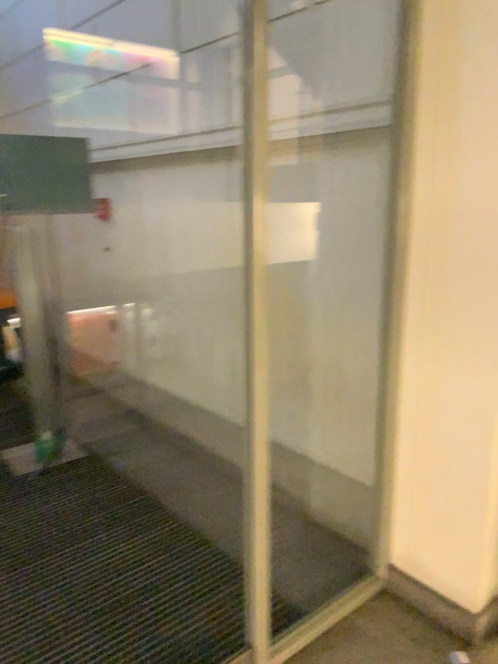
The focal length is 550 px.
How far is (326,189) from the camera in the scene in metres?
2.33

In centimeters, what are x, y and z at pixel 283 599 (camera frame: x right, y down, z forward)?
(13, 103, 208)

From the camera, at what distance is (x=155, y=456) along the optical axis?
10.6 feet

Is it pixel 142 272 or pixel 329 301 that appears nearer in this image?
pixel 329 301

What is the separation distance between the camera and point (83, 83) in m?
3.94

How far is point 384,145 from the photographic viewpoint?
207cm

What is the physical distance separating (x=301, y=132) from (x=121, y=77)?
5.80 feet

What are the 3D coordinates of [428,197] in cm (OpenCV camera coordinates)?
(59, -42, 180)

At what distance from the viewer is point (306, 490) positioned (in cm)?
272

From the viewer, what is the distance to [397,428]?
2035mm

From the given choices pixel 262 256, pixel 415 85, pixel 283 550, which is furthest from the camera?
pixel 283 550

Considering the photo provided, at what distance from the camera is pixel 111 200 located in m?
3.84

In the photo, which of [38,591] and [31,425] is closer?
[38,591]

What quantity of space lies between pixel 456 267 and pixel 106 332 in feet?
10.3

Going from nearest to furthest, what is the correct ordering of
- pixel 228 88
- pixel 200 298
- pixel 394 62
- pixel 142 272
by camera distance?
1. pixel 394 62
2. pixel 228 88
3. pixel 200 298
4. pixel 142 272

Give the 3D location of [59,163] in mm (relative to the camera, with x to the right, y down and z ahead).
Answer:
(-1011, -866, 2967)

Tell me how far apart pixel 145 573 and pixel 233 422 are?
1051 mm

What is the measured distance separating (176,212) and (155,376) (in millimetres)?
1150

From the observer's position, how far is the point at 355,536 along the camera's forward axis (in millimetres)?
2488

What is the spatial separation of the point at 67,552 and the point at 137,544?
297mm

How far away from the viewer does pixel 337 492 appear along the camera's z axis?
8.38ft

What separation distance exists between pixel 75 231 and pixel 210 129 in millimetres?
1983

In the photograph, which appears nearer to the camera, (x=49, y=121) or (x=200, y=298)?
(x=200, y=298)
